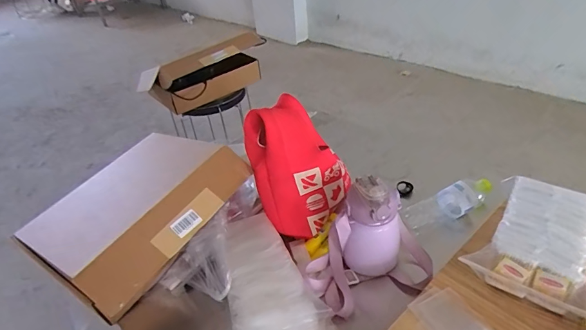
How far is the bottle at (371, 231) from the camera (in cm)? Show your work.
Opposite edges: (375, 176), (370, 276)
Real size ≈ 17.7 cm
Apparent size = √((375 − 370)² + (276 − 176)²) = 100 px
Focal length ≈ 370 px
Distance = focal length × real size ÷ apparent size = 370 × 17.7 ÷ 100 = 65.5 cm
